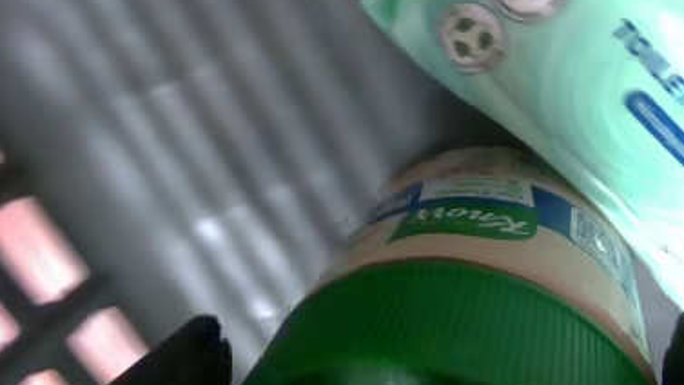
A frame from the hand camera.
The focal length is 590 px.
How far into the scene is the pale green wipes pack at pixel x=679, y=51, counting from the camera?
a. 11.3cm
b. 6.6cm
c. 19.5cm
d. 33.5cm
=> a. 11.3cm
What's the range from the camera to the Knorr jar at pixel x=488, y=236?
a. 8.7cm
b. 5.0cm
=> a. 8.7cm
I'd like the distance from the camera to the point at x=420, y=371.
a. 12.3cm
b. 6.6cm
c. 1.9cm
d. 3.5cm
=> b. 6.6cm
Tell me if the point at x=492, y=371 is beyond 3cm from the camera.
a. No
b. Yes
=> b. Yes
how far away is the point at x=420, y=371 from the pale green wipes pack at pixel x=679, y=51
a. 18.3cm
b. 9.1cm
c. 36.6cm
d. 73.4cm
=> b. 9.1cm
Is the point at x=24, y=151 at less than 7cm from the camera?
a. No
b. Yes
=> a. No
